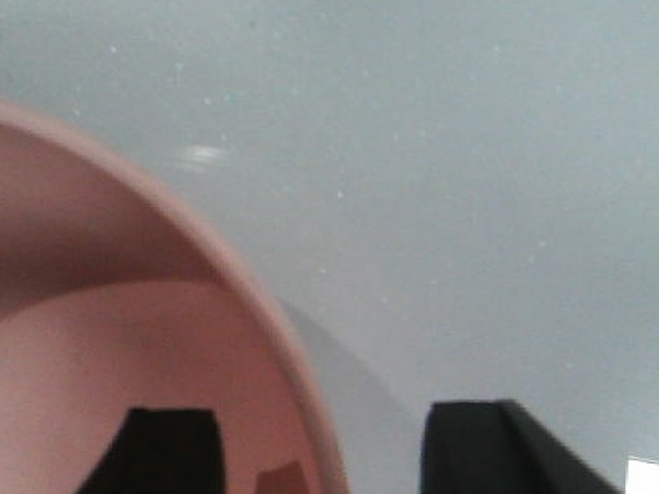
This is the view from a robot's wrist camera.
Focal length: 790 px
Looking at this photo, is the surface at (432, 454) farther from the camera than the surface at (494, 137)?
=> Nope
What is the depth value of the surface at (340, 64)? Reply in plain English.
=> Close to 161 mm.
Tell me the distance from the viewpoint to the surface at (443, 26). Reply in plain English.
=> Its depth is about 157 mm.
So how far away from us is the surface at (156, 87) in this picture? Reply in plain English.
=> 167 mm.
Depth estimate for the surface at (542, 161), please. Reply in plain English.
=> Estimated at 156 mm.
